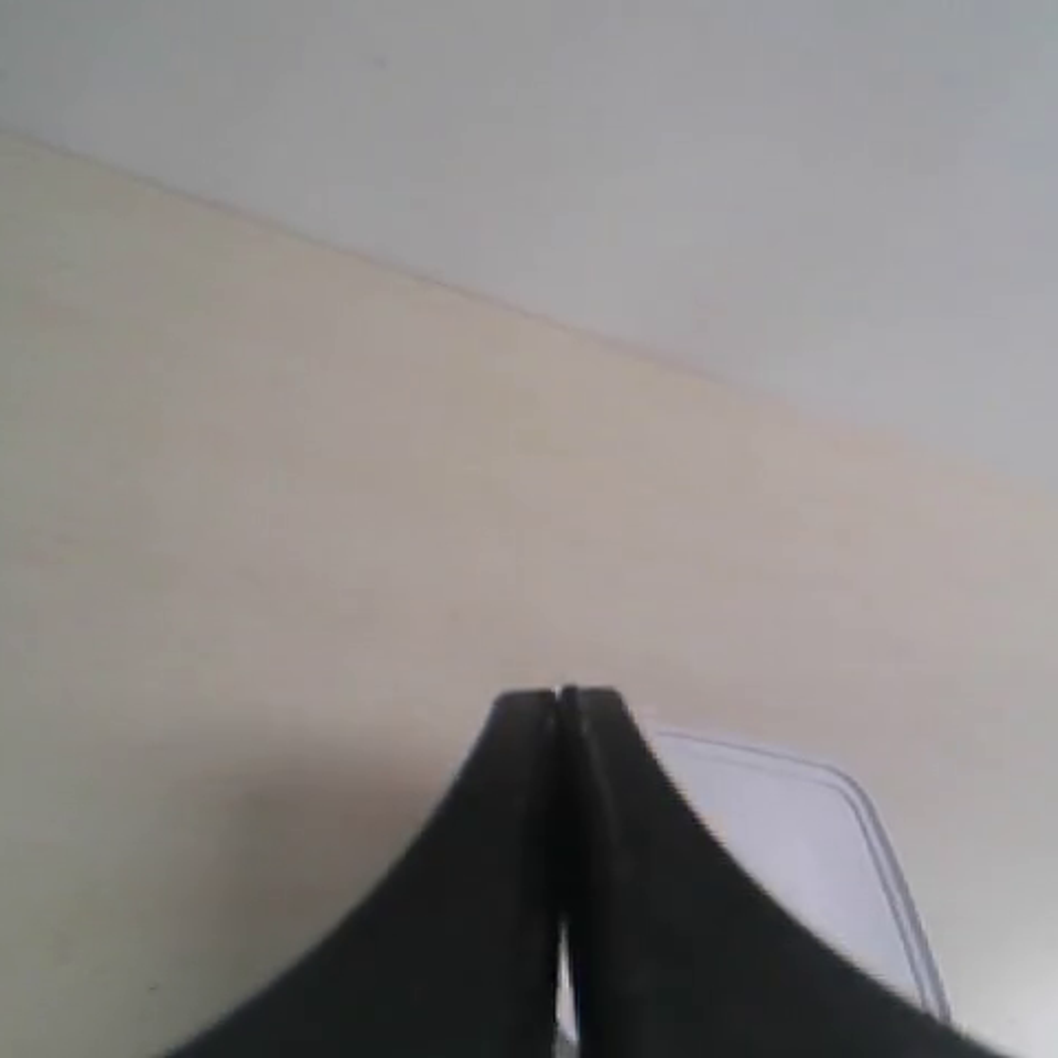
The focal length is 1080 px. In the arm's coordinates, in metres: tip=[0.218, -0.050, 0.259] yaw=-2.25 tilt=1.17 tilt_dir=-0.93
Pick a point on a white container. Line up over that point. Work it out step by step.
White container: pixel (799, 858)
Where the gripper would land: below the image
Offset right in the image ≈ 0.295 m
Offset up in the image ≈ 0.160 m
Image right, in the arm's axes = (cos(yaw), sin(yaw)) = (cos(-2.25), sin(-2.25)) = (-0.628, -0.778)
Image up, in the arm's axes = (-sin(yaw), cos(yaw)) = (0.778, -0.628)
Move = offset right * image right + offset up * image up = 0.295 * (-0.628, -0.778) + 0.160 * (0.778, -0.628) = (-0.061, -0.330) m
New position = tip + move = (0.218, -0.050) + (-0.061, -0.330) = (0.157, -0.380) m
Length of the move = sqrt((-0.061)^2 + (-0.330)^2) = 0.336 m
Lined up to begin with (within 0.02 m)? 0.336 >= 0.02, so no
